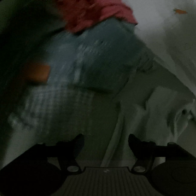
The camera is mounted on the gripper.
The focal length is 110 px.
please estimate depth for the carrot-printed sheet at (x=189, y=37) 34.2 centimeters
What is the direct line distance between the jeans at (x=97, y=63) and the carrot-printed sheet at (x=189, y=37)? 48.6 centimeters
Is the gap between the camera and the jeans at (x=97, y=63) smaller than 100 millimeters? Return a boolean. false
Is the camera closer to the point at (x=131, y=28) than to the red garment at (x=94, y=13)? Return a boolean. false
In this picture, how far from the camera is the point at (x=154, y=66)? 46.6 centimeters
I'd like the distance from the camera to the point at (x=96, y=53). 23.8 centimeters
